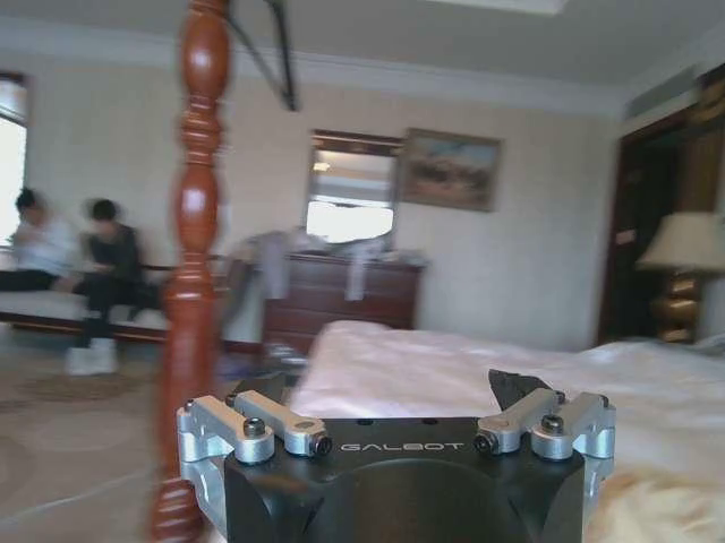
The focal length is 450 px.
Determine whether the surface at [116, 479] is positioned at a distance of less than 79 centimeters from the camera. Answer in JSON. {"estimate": false}
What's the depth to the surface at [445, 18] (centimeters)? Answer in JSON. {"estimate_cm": 289.9}
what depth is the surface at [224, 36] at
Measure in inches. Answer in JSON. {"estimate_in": 27.2}
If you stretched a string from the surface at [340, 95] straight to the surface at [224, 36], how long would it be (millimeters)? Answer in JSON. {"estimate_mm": 3181}
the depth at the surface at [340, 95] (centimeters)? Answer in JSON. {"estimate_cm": 366.5}
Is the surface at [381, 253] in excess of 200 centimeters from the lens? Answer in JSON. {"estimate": true}
